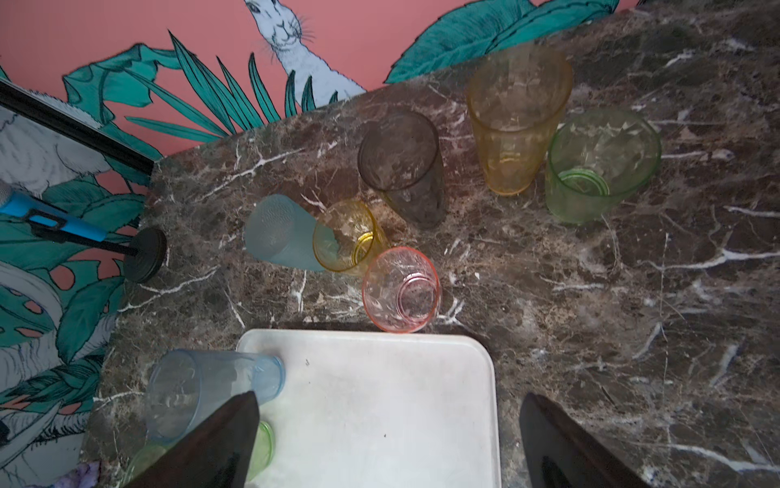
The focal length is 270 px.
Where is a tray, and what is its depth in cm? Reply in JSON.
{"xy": [380, 415], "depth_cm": 34.2}
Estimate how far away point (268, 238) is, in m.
0.332
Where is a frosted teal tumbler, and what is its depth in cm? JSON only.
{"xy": [280, 226], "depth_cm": 33.0}
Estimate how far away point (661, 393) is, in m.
0.260
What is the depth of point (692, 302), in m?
0.268
